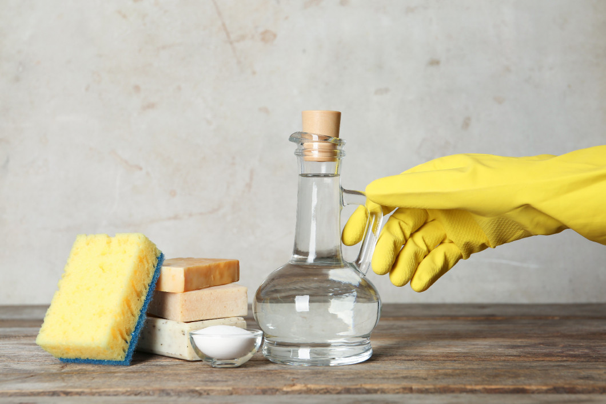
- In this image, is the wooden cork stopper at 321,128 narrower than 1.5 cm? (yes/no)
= no
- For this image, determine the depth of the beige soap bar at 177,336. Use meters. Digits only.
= 0.632
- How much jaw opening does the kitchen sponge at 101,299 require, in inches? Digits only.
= 2.9
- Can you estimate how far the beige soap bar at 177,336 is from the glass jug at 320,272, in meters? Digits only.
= 0.126
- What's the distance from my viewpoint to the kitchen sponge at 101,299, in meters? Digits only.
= 0.621
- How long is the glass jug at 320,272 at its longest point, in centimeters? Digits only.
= 17.1
